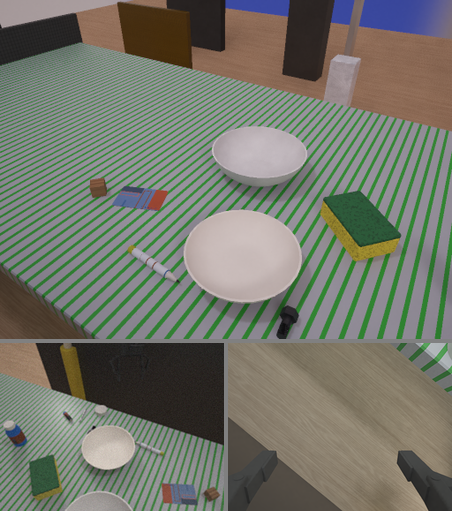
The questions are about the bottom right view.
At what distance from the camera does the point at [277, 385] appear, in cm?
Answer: 83.6 cm.
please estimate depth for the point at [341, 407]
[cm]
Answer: 85.9 cm.
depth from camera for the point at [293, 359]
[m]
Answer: 0.856 m.
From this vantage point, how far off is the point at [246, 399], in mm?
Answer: 814 mm.
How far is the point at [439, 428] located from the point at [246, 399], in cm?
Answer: 98.2 cm.
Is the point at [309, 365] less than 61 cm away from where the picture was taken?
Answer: Nope.
